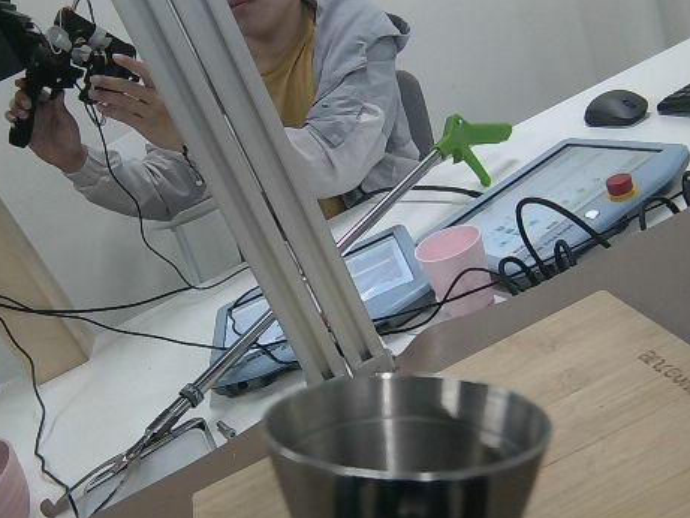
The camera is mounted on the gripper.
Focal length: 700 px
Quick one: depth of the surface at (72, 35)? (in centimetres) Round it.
104 centimetres.
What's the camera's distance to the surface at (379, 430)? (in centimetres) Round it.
16 centimetres.
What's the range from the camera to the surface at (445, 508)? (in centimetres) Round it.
12 centimetres.
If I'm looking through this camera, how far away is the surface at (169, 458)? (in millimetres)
694 millimetres.
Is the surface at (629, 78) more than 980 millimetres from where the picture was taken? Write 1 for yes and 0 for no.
1
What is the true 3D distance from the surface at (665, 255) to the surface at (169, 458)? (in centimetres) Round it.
50 centimetres.
